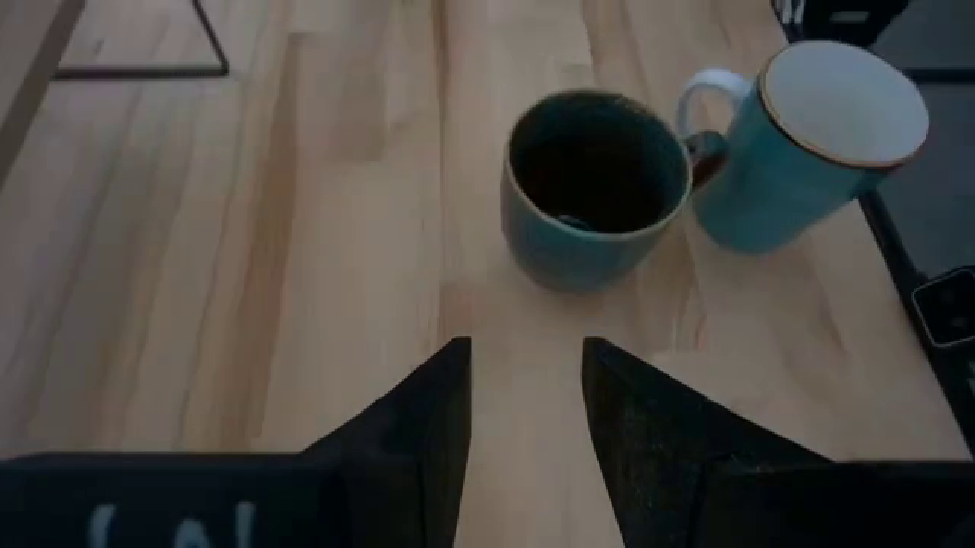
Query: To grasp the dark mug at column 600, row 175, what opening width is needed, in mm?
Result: 100 millimeters wide.
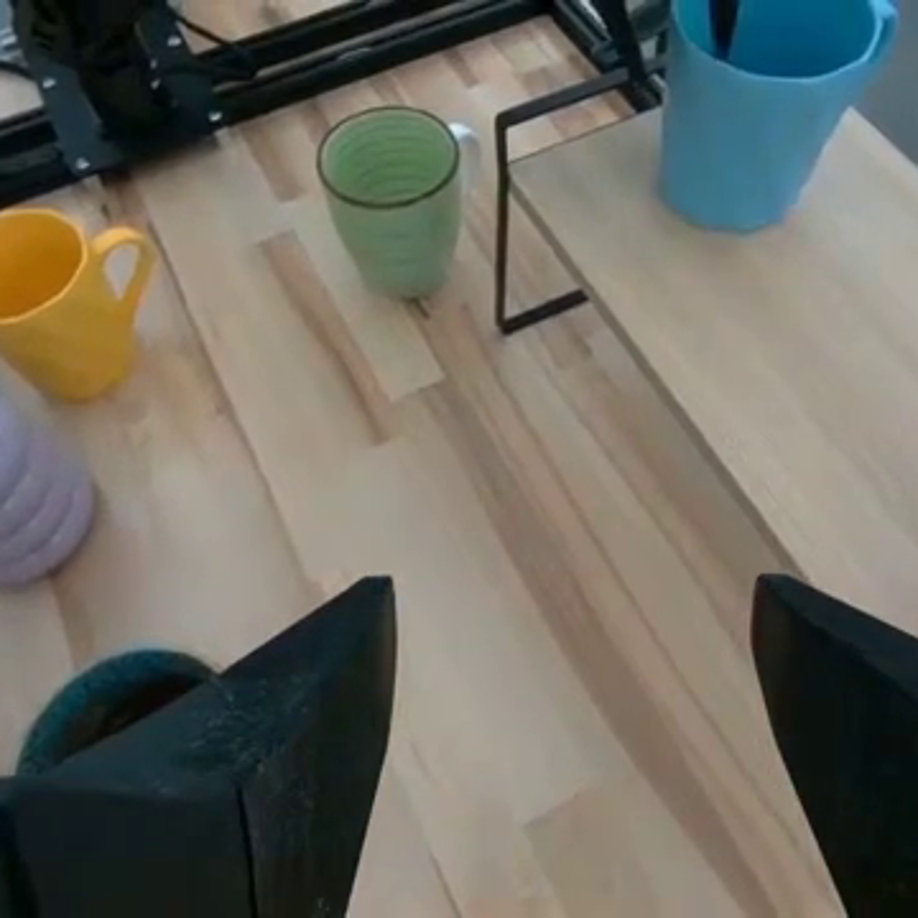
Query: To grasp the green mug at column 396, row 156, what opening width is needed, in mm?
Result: 91 millimeters wide.
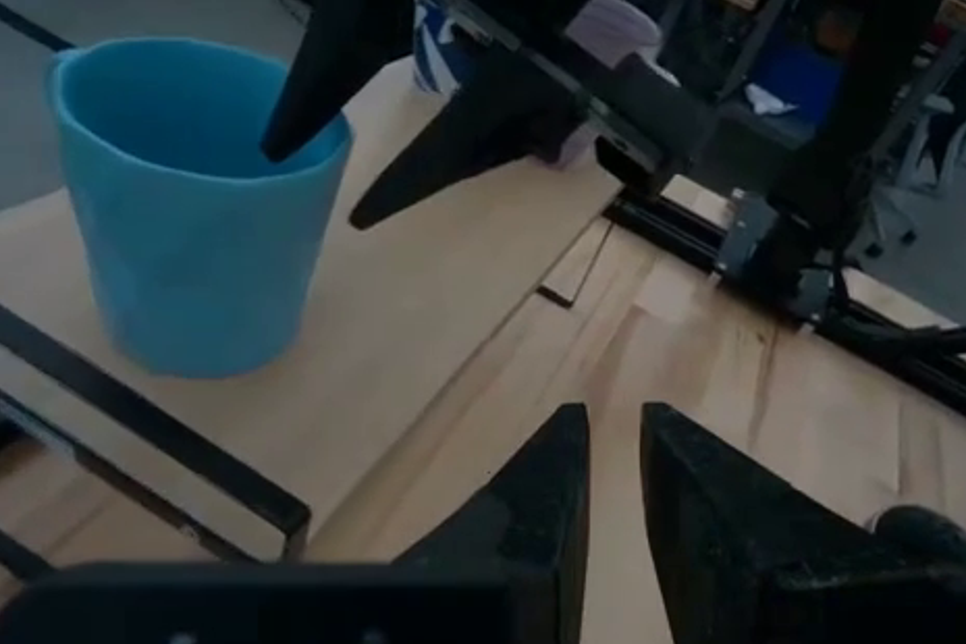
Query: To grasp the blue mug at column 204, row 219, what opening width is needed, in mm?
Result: 81 millimeters wide.
